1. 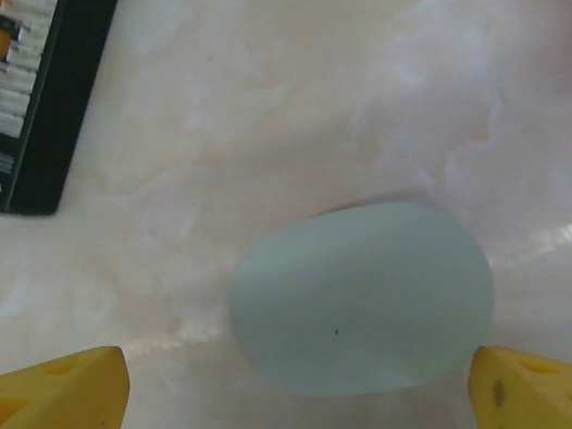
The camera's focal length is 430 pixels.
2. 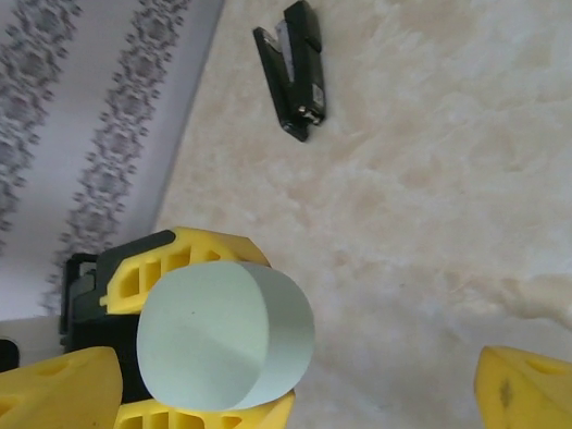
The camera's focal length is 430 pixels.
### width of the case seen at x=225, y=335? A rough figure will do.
4 cm wide.

